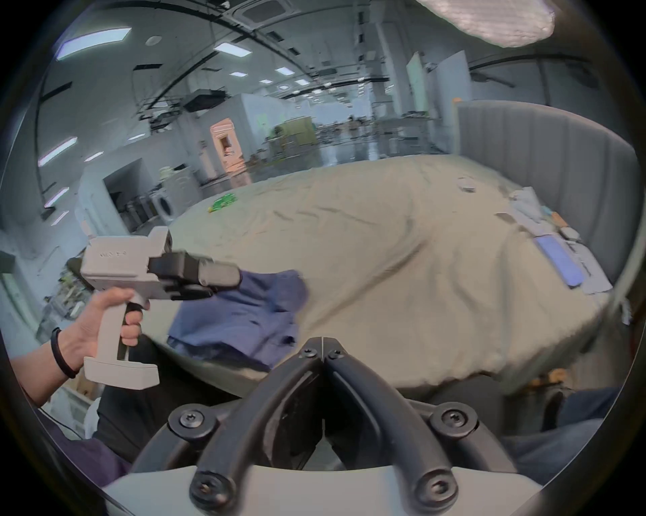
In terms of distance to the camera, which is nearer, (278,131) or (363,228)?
(363,228)

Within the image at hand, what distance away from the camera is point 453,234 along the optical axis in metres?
0.35

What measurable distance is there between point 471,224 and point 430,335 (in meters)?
0.32

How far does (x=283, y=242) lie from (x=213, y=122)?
834.2cm

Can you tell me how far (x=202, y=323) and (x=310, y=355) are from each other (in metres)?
0.28

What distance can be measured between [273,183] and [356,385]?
113.8 centimetres

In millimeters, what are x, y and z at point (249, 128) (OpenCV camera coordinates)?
(-2646, -4673, 5522)

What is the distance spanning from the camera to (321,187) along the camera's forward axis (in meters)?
0.76

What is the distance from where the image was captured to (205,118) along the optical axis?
5.28m

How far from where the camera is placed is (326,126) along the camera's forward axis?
5.73 meters

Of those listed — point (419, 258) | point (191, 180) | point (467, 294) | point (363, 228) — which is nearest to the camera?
point (467, 294)

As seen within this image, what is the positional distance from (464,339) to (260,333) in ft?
0.92

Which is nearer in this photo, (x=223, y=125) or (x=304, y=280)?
(x=304, y=280)

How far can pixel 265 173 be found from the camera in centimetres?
446.3

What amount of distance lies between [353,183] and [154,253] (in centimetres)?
69.2

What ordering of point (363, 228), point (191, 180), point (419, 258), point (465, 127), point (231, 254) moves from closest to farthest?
1. point (419, 258)
2. point (363, 228)
3. point (231, 254)
4. point (465, 127)
5. point (191, 180)

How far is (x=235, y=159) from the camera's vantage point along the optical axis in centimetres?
635.5

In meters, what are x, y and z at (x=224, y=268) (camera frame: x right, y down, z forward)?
(-0.138, 0.015, 0.245)

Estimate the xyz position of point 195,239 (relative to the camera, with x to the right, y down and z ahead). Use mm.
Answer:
(-512, -74, 657)

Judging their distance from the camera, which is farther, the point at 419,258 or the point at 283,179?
the point at 283,179

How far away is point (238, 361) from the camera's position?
9.46 inches

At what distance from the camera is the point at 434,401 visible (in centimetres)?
15.7

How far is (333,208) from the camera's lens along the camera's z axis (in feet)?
1.85
